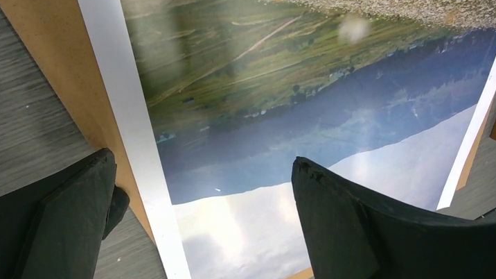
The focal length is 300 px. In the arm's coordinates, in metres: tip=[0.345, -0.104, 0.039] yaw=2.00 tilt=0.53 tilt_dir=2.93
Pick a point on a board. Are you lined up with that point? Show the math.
Board: at (38, 25)
Going straight down, the gripper lands at: (190, 137)
Gap right in the picture ≈ -0.063 m
Gap up in the picture ≈ 0.065 m
Picture right, in the arm's axes = (cos(yaw), sin(yaw)) = (cos(2.00), sin(2.00)) = (-0.416, 0.909)
Picture up, in the arm's axes = (-sin(yaw), cos(yaw)) = (-0.909, -0.416)
Move = gap right × picture right + gap up × picture up = -0.063 × (-0.416, 0.909) + 0.065 × (-0.909, -0.416) = (-0.033, -0.084) m
Target = tip + move = (0.345, -0.104) + (-0.033, -0.084) = (0.312, -0.188) m
Length of the move = √((-0.033)² + (-0.084)²) = 0.090 m
Lined up (within 0.02 m)? 0.090 ≥ 0.02, so no
